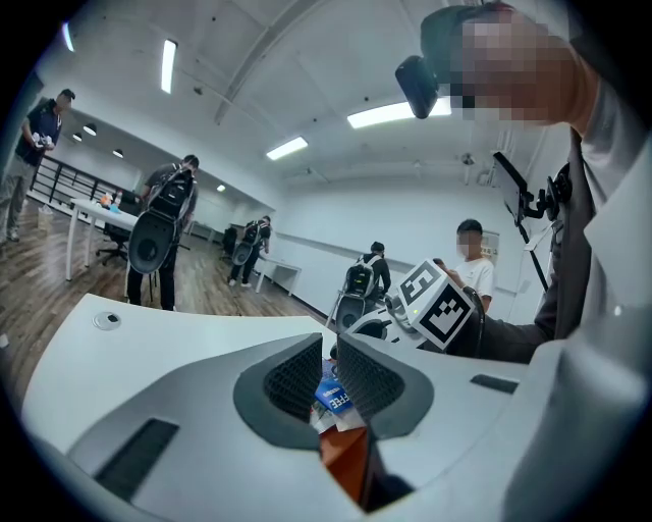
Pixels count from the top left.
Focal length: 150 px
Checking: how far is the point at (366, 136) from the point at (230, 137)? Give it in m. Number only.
3.226
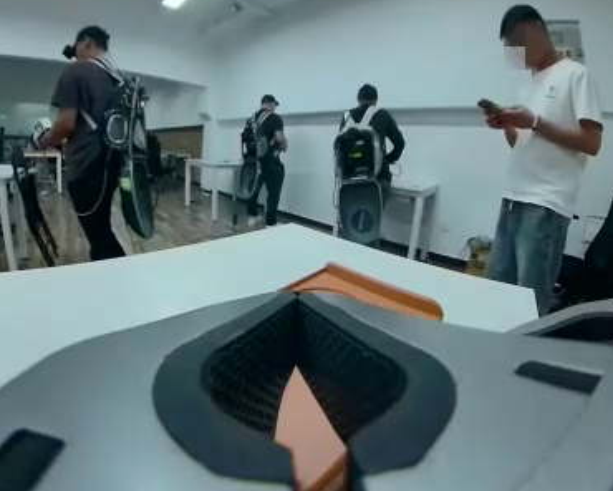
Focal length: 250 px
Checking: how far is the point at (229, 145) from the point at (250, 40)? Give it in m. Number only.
1.789
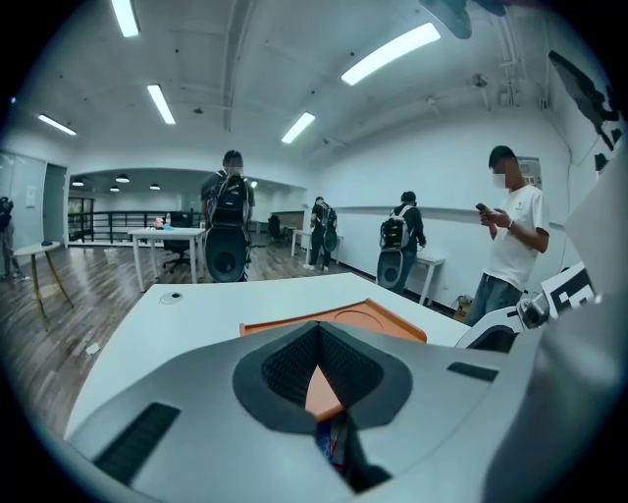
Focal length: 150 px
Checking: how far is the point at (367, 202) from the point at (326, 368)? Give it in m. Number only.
3.124
